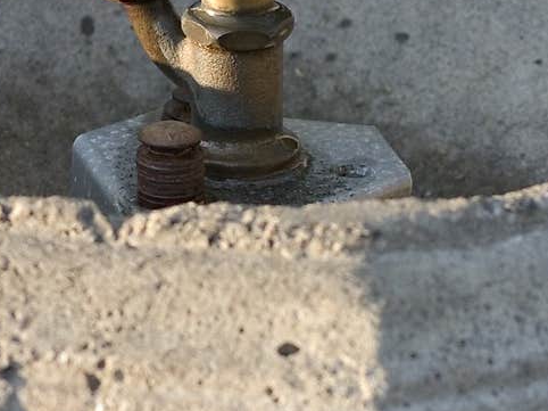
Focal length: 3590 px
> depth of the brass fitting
124 centimeters
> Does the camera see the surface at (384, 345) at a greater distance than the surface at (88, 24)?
no
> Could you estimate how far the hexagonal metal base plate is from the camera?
127 centimeters
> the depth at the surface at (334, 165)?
128 centimeters
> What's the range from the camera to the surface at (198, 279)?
106 centimeters
